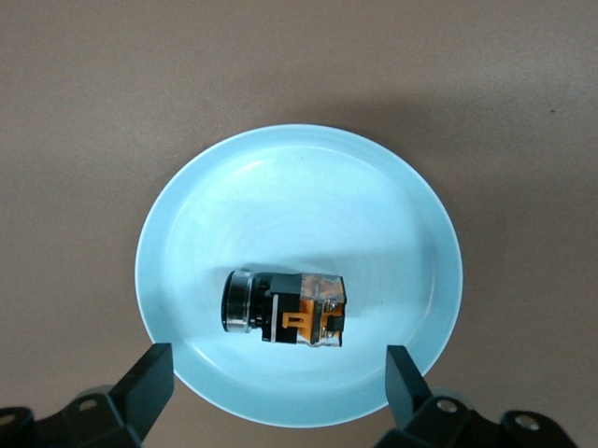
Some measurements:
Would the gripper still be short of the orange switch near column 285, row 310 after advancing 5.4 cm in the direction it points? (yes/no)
No
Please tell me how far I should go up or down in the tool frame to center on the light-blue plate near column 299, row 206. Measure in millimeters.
70 mm up
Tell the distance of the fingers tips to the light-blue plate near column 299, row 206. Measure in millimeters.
Roughly 87 mm
